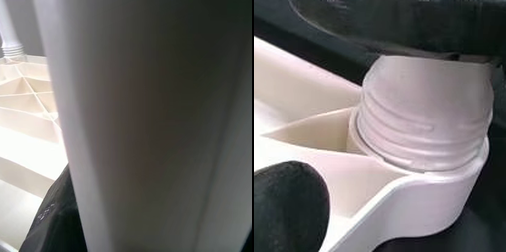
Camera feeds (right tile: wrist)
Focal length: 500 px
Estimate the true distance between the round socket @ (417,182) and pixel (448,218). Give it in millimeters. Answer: 26 mm
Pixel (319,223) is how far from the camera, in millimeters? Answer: 91 mm
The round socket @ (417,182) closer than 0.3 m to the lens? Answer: yes
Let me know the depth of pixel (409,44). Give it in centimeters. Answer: 10.9 cm
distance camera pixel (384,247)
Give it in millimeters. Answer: 171 mm
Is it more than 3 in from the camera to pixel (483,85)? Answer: yes
